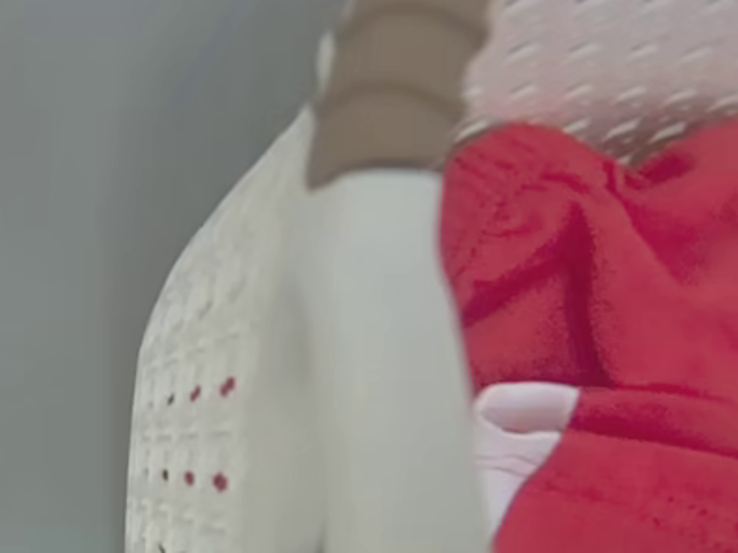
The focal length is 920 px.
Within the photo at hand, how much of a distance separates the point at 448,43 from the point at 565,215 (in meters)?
0.10

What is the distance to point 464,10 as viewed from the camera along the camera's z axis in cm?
7.9

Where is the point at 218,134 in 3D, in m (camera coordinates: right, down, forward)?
(-0.036, -0.034, 0.216)

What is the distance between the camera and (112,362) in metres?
0.20

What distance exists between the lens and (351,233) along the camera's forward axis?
6.8cm

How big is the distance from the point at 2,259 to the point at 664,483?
0.455 ft

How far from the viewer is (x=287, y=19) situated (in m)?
0.23

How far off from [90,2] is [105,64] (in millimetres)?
15

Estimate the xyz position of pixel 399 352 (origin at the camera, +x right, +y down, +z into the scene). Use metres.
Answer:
(0.002, 0.005, 0.064)

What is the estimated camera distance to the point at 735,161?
0.19 meters

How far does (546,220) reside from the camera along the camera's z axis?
0.584 ft

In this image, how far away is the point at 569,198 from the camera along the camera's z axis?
177mm

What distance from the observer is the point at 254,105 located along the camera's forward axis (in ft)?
0.73

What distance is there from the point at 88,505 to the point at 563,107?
0.13m

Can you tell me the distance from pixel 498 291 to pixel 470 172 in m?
0.02

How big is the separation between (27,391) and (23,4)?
0.290 ft

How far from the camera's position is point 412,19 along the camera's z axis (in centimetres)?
7.7

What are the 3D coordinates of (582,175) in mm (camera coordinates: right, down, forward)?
(37, -18, 181)
